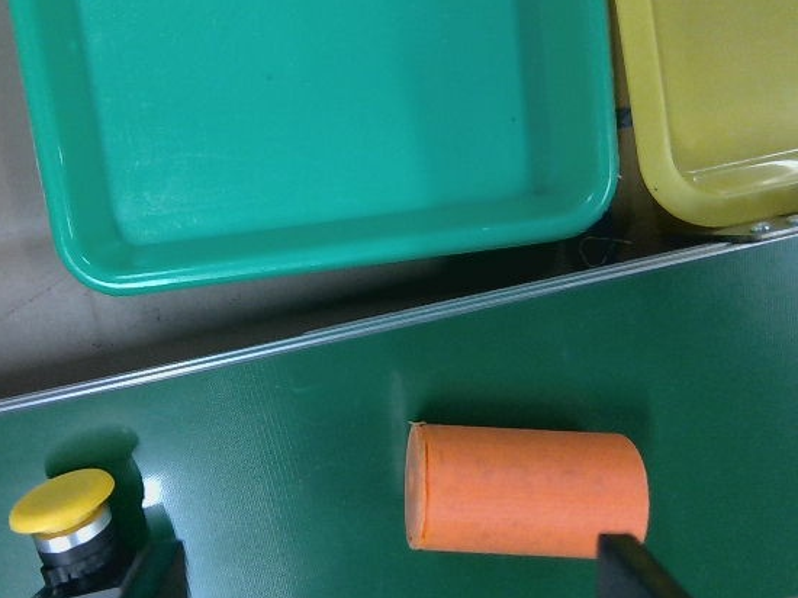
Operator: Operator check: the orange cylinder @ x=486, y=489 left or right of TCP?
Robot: Right.
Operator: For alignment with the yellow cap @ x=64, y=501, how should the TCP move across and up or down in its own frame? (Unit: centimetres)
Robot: Left by 11.6 cm, down by 2.3 cm.
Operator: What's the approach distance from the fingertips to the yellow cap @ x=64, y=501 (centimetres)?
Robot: 9.5 cm.
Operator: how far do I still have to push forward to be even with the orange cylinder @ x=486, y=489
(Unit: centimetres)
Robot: 8.3 cm.
